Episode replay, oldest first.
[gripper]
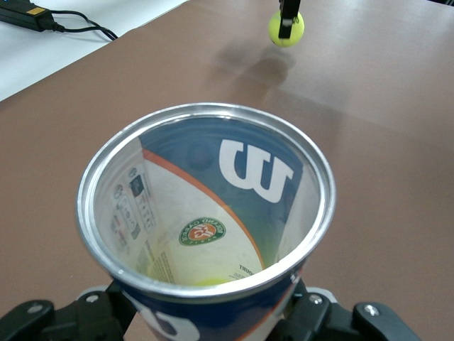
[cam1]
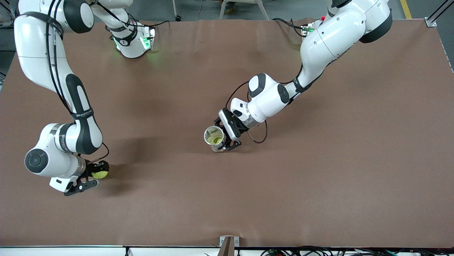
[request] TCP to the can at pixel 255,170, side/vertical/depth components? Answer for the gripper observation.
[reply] right 0.9 inches, up 2.6 inches, back 0.7 inches
